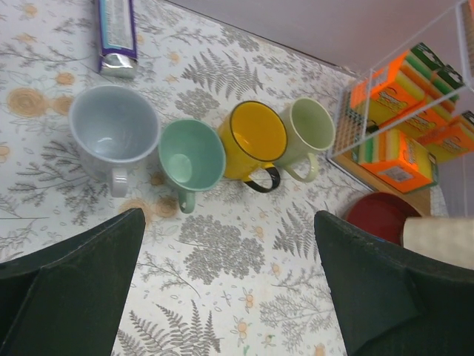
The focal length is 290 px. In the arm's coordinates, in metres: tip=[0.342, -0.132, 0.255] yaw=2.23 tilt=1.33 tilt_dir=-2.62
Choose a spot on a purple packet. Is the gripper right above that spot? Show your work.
Purple packet: at (117, 37)
Going straight down, the gripper lands at: (134, 267)
Offset right in the image ≈ -0.070 m
Offset up in the image ≈ 0.277 m
Image right, in the arm's axes = (cos(yaw), sin(yaw)) = (cos(2.23), sin(2.23)) = (-0.612, 0.790)
Image up, in the arm's axes = (-sin(yaw), cos(yaw)) = (-0.790, -0.612)
Move = offset right * image right + offset up * image up = -0.070 * (-0.612, 0.790) + 0.277 * (-0.790, -0.612) = (-0.176, -0.225) m
New position = tip + move = (0.342, -0.132) + (-0.176, -0.225) = (0.166, -0.357) m
Length of the move = sqrt((-0.176)^2 + (-0.225)^2) = 0.286 m
Lined up (within 0.02 m)? 0.286 >= 0.02, so no
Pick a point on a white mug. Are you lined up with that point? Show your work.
White mug: at (114, 122)
Going straight down, the gripper lands at: (134, 267)
Offset right in the image ≈ -0.054 m
Offset up in the image ≈ 0.146 m
Image right, in the arm's axes = (cos(yaw), sin(yaw)) = (cos(2.23), sin(2.23)) = (-0.612, 0.790)
Image up, in the arm's axes = (-sin(yaw), cos(yaw)) = (-0.790, -0.612)
Move = offset right * image right + offset up * image up = -0.054 * (-0.612, 0.790) + 0.146 * (-0.790, -0.612) = (-0.082, -0.132) m
New position = tip + move = (0.342, -0.132) + (-0.082, -0.132) = (0.260, -0.264) m
Length of the move = sqrt((-0.082)^2 + (-0.132)^2) = 0.155 m
Lined up (within 0.02 m)? 0.155 >= 0.02, so no
